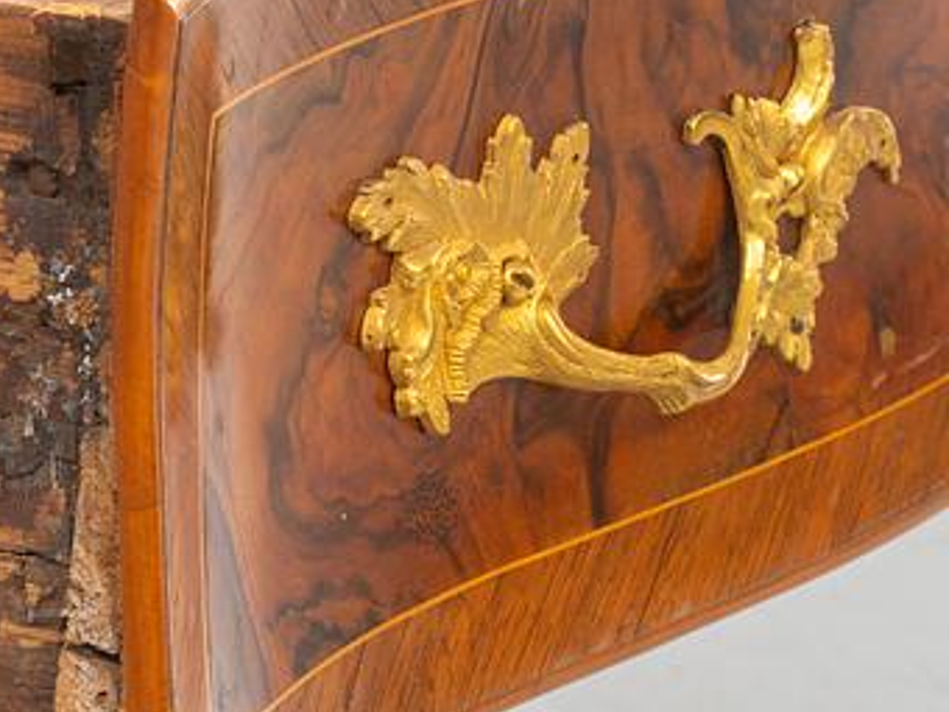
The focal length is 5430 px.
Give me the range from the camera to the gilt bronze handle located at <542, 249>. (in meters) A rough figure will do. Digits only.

1.4

